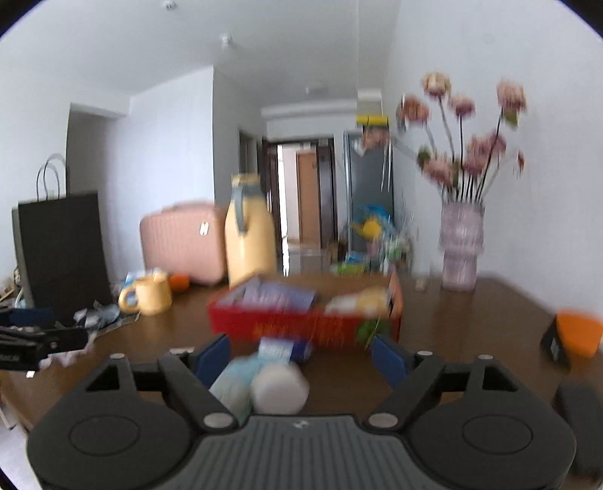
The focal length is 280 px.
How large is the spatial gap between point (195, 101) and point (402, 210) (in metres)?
2.634

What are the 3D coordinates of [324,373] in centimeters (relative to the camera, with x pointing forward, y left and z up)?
(38.3, -3.2, -14.8)

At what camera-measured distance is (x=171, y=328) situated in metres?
0.546

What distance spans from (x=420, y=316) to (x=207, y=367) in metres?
0.522

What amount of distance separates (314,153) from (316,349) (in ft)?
16.655

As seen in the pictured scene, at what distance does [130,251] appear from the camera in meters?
3.294

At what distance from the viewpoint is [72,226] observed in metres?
0.531

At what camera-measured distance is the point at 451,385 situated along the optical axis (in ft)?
0.286

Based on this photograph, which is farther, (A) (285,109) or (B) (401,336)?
(A) (285,109)

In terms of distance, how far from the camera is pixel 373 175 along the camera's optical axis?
121.61 inches

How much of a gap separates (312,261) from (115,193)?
3.140 metres

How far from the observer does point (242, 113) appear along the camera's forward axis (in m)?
3.575

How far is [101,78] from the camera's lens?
2055 mm

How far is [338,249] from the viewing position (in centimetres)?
429.4

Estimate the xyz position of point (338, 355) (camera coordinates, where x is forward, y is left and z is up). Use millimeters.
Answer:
(428, -58, -135)

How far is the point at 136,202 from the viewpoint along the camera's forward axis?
10.174 feet

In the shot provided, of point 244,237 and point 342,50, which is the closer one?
point 244,237

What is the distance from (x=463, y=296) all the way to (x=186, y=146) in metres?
3.191

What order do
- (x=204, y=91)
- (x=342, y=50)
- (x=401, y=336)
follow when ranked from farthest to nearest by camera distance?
1. (x=204, y=91)
2. (x=342, y=50)
3. (x=401, y=336)

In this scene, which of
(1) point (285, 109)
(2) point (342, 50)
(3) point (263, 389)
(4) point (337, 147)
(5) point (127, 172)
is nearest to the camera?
(3) point (263, 389)

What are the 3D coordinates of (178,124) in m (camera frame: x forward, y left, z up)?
(2.776, 1.477, 1.743)

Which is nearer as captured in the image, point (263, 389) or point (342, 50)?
point (263, 389)

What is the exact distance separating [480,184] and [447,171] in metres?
0.170
